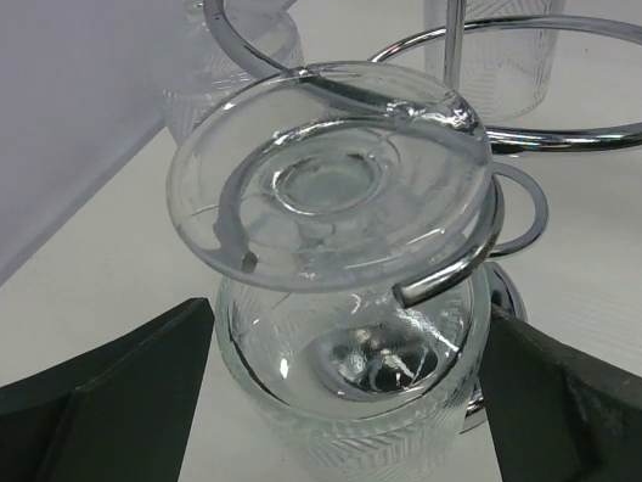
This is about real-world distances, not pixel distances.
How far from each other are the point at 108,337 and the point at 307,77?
1.033ft

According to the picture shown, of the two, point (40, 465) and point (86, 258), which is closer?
point (40, 465)

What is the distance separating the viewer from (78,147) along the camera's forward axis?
468 mm

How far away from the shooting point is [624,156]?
38.1cm

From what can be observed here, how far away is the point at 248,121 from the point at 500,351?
0.082 metres

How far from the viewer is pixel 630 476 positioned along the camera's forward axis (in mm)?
63

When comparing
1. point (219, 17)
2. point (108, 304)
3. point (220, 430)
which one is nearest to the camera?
point (219, 17)

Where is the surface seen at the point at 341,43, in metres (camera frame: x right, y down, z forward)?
(0.023, -0.225, 0.546)

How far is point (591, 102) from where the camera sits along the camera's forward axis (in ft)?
1.394

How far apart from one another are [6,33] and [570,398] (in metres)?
0.461

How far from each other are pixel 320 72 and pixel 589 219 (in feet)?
1.057

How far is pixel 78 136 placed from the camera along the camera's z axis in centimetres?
46.3

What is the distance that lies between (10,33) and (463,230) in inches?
17.47

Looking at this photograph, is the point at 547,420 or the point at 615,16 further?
the point at 615,16

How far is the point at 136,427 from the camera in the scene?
9.9 cm

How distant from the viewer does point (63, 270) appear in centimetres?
40.2

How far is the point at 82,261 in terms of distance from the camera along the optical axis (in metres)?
0.404

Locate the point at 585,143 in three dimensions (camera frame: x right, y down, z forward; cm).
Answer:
(5.6, -2.1, 9.9)

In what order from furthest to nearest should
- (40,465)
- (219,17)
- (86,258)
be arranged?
1. (86,258)
2. (219,17)
3. (40,465)

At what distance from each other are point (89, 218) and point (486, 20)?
1.217 feet

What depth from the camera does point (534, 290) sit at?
0.322m

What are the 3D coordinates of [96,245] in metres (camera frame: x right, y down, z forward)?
(-0.193, 0.004, 0.413)

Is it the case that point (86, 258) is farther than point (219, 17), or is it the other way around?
point (86, 258)
